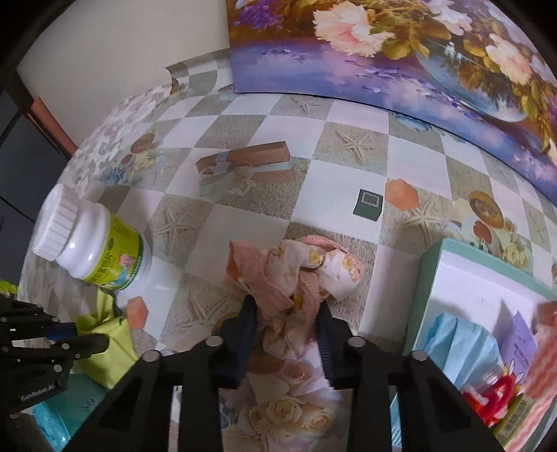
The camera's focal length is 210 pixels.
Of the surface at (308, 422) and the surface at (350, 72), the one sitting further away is the surface at (350, 72).
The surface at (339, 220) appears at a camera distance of 14.9 centimeters.
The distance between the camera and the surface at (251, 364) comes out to 12.1 centimeters.
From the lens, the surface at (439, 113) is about 16.0 centimeters away.
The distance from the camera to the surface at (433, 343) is 9.3 centimeters.
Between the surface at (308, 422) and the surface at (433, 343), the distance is 9.2 centimeters.
